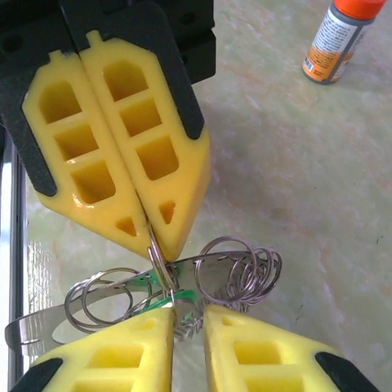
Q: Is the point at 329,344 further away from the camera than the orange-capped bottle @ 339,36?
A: no
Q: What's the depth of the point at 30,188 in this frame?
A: 0.307 metres
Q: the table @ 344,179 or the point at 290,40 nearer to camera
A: the table @ 344,179
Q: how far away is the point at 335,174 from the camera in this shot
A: 0.358 metres
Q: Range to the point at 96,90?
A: 0.086 metres
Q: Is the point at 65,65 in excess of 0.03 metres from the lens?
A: yes
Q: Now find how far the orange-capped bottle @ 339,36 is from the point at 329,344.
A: 0.331 metres
